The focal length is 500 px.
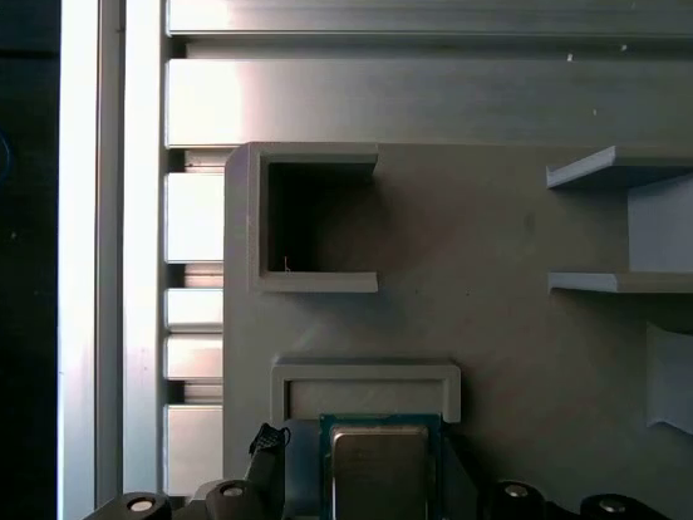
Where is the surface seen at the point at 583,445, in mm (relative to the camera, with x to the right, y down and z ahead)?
(79, 62, 167)

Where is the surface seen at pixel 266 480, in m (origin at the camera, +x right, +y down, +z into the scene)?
(-0.018, 0.051, 0.115)

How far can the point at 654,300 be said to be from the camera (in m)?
0.167

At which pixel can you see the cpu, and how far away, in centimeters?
[379,479], 14.4 centimeters

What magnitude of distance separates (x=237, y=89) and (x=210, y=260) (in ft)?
0.197

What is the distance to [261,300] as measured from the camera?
0.538 feet

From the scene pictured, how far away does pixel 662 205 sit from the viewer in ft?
0.493

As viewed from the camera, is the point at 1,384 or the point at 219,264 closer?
the point at 219,264

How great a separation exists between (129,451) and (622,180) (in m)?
0.183

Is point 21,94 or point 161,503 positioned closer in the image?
point 161,503

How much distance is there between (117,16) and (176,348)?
0.119 m

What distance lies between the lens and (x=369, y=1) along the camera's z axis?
172 mm

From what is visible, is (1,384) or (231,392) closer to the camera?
(231,392)

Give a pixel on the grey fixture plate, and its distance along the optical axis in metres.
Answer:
[499, 335], 0.166 metres

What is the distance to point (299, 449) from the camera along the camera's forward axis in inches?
6.20

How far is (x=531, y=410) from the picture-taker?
0.166 m

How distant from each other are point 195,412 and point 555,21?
0.185 m

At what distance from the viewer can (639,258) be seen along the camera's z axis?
0.531 feet

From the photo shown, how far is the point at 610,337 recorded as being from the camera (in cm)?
16.7
